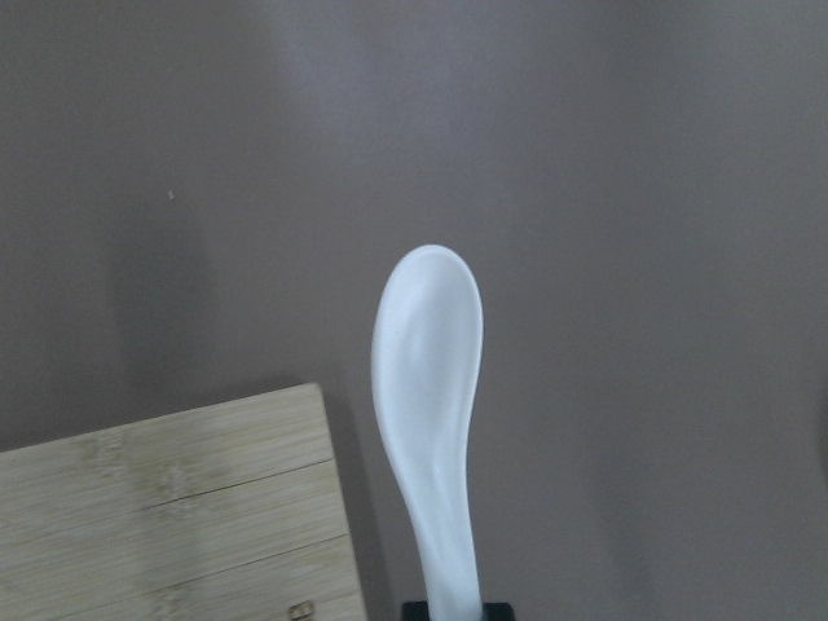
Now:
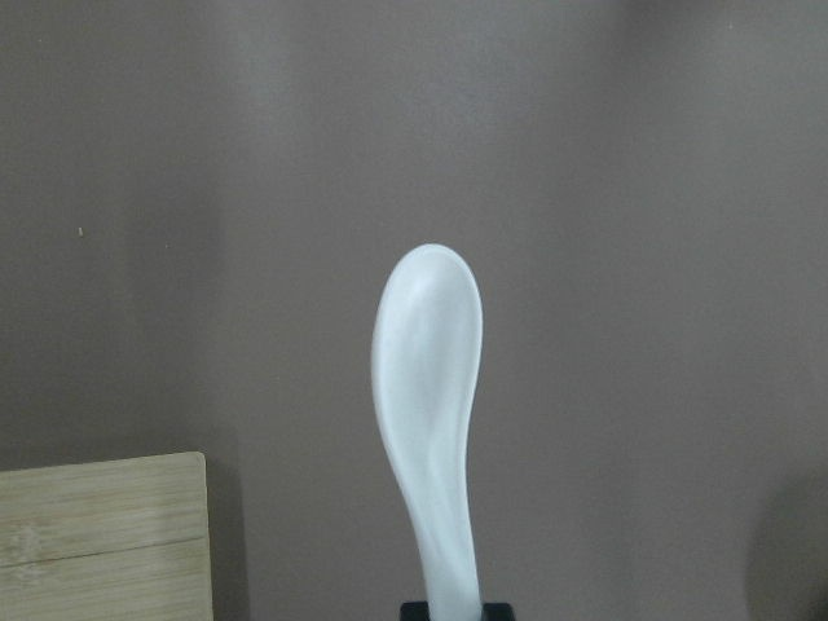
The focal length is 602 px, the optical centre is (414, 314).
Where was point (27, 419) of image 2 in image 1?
[151, 373]
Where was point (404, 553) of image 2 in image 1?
[508, 460]
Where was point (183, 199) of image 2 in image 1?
[256, 157]
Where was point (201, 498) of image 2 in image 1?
[323, 425]
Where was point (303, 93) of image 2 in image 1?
[350, 46]
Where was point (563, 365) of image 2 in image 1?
[627, 276]
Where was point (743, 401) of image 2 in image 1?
[795, 293]
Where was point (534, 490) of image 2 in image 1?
[617, 393]
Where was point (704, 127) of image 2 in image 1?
[726, 39]
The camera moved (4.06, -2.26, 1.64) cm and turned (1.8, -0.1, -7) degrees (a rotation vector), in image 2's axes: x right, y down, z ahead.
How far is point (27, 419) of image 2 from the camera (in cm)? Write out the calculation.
Same point in image 1: (151, 373)
Lens distortion: small
With the camera's turn undone = (151, 373) rotated by (-1.8, 0.1, 7) degrees = (145, 360)
Shift in x = 145 − 27 = 118 px
Pixels from centre = 145 − 414 = -269 px
Depth = (focal length × move right − pixels from centre × move ahead) ÷ shift = (602 × 4.06 − (-269) × 1.64) ÷ 118 = (2444.12 − (-441.16)) ÷ 118 = 2885.28 ÷ 118 = 24.5 cm
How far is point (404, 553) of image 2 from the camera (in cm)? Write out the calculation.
Same point in image 1: (508, 460)
Lens distortion: small
With the camera's turn undone = (508, 460) rotated by (-1.8, 0.1, 7) degrees = (490, 491)
Shift in x = 490 − 404 = 86 px
Pixels from centre = 490 − 414 = 76 px
Depth = (focal length × move right − pixels from centre × move ahead) ÷ shift = (602 × 4.06 − 76 × 1.64) ÷ 86 = (2444.12 − 124.64) ÷ 86 = 2319.48 ÷ 86 = 27.0 cm
